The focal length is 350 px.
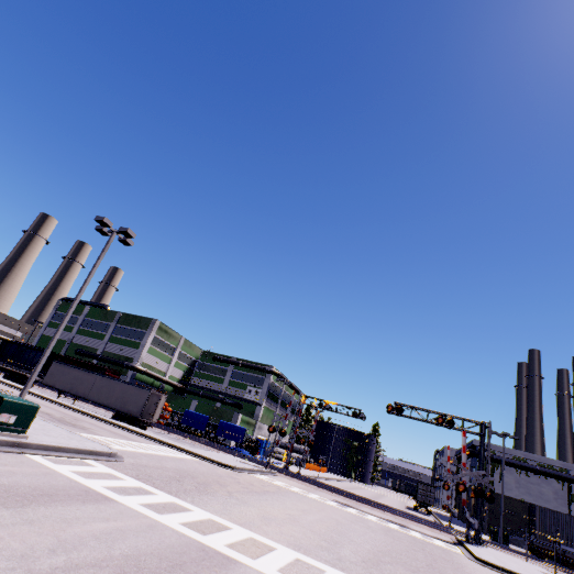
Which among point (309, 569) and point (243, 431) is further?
point (243, 431)

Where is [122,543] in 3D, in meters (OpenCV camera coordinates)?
(-3.18, 4.99, 6.64)

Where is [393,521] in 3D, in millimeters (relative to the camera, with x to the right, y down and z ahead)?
(7728, 17470, 26144)

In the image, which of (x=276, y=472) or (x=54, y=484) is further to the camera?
(x=276, y=472)

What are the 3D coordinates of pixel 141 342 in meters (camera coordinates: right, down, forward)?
(-24.05, 9.51, 56.79)

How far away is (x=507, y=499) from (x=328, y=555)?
48.2 meters

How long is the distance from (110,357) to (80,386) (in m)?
19.5

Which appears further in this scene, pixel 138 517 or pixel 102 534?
pixel 138 517

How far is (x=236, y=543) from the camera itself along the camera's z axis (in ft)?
29.4

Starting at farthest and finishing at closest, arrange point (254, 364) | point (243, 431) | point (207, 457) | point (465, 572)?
point (254, 364) → point (243, 431) → point (207, 457) → point (465, 572)

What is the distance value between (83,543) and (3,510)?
1.70 meters

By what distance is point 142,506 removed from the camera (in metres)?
9.43

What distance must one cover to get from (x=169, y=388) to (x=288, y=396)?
25509 millimetres

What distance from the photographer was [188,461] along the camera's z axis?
2219 centimetres

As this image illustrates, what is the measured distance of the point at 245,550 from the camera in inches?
341

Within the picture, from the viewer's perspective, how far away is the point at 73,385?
122ft

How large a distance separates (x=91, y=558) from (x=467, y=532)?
29.1 m

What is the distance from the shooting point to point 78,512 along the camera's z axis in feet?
24.4

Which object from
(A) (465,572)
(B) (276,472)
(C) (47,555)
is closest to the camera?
(C) (47,555)

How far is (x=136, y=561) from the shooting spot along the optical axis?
611cm

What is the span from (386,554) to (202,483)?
8161 millimetres

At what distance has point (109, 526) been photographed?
7.28 metres

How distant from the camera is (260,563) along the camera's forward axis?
8.08 metres
